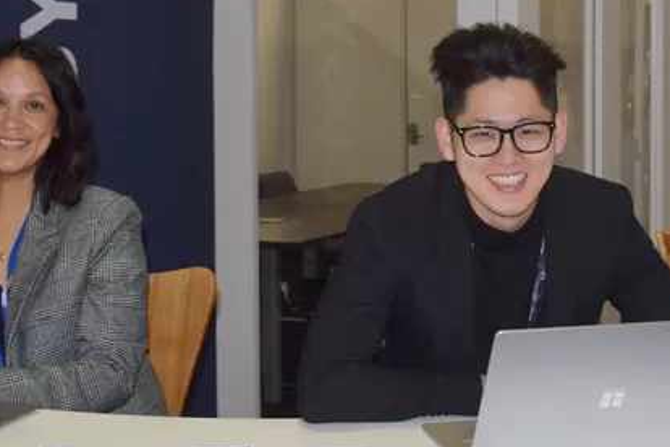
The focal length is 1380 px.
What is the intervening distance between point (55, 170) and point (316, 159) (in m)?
1.89

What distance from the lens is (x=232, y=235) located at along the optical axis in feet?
15.7

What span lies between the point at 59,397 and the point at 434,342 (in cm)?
71

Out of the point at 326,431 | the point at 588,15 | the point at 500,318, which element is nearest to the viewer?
the point at 326,431

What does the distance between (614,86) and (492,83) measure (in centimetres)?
366

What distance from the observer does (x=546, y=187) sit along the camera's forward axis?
8.85 ft

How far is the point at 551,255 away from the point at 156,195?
2.00 metres

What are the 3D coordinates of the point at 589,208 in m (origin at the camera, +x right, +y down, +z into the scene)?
(0.49, -0.03, 2.70)

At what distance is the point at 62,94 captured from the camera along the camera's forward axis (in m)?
3.01

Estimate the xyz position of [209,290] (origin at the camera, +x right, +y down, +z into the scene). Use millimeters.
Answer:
(-288, 155, 3174)

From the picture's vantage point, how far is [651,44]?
6880 millimetres

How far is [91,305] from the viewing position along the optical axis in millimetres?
2814

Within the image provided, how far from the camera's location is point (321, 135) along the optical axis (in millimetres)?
4752

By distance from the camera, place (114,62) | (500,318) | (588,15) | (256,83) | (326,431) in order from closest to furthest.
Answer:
(326,431)
(500,318)
(114,62)
(256,83)
(588,15)

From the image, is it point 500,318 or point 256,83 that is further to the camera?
point 256,83

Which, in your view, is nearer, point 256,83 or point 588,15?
point 256,83

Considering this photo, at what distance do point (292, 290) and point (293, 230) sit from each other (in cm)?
22

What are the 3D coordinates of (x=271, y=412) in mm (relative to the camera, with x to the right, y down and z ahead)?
(-227, 669, 4905)

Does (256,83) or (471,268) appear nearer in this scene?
(471,268)

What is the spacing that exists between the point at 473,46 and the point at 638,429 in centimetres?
83

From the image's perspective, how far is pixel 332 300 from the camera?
2522 mm

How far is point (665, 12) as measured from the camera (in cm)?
705

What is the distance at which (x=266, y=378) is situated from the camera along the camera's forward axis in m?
4.92
